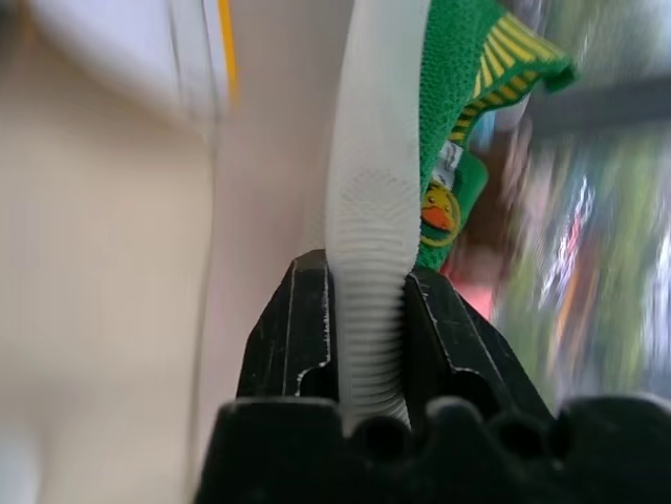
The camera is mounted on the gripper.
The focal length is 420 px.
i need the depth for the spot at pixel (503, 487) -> ~0.049 m
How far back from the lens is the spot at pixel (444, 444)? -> ~0.055 m
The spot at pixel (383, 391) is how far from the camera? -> ~0.081 m
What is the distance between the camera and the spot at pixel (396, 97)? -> ~0.093 m
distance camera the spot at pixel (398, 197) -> ~0.085 m
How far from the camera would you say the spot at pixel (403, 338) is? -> ~0.081 m
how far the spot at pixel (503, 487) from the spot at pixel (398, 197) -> ~0.054 m
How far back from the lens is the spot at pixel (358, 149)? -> ~0.087 m
